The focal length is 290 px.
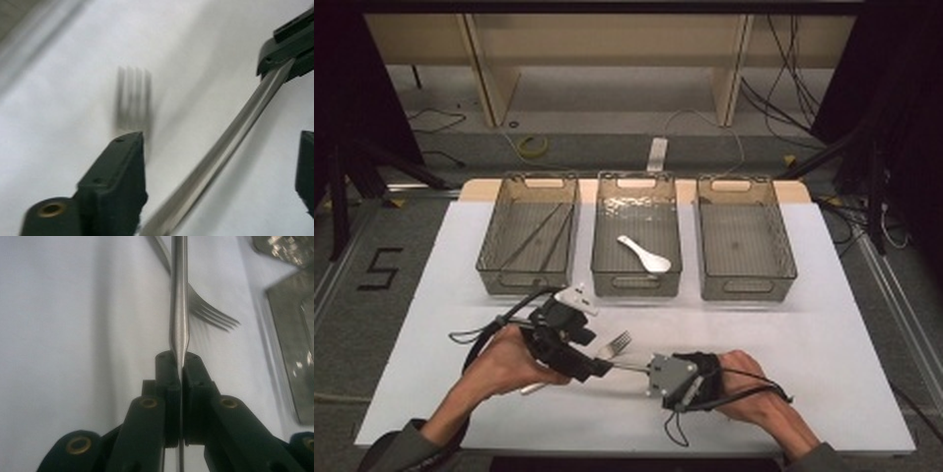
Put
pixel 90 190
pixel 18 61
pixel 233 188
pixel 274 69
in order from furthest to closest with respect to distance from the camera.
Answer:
pixel 18 61 → pixel 233 188 → pixel 274 69 → pixel 90 190

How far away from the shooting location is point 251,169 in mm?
192

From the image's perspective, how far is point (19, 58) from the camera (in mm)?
213

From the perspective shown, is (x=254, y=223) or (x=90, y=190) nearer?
(x=90, y=190)

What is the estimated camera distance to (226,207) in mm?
183

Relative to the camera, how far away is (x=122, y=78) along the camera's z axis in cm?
21.1

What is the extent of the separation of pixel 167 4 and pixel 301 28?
0.115m

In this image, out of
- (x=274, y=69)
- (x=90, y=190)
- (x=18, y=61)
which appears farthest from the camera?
(x=18, y=61)

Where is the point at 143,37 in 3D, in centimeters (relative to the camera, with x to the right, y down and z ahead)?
(-0.9, -6.0, 22.3)

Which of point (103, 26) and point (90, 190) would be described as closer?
point (90, 190)

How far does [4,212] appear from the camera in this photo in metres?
0.181

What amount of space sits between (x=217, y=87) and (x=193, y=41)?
41 millimetres

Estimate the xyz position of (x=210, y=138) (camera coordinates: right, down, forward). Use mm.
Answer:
(37, 14, 198)

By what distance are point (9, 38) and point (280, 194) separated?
0.695ft

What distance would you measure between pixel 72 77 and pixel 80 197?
6.00 inches

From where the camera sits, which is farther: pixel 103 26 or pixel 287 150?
pixel 103 26

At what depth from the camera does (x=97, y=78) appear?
8.28 inches

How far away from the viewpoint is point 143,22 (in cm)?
22.7

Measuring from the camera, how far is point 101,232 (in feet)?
0.220

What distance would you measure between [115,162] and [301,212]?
6.15 inches

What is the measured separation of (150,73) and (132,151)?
0.131 m

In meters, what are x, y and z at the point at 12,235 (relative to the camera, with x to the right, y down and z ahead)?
(-0.082, 0.067, 0.177)

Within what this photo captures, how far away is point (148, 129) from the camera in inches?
7.84
